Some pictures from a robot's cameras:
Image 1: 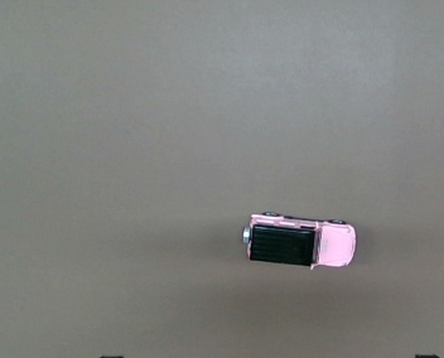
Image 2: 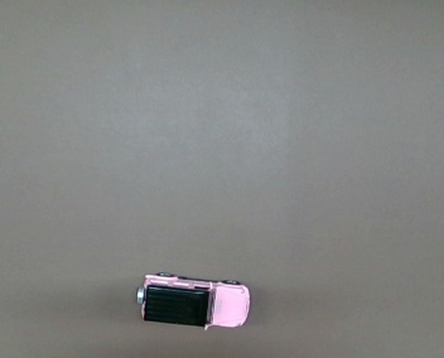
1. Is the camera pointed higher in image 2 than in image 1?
yes
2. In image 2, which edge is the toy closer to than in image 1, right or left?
left
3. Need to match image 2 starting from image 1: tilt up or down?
up
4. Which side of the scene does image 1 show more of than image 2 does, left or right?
left
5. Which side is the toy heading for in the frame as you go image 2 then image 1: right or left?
right
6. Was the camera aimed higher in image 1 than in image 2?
no
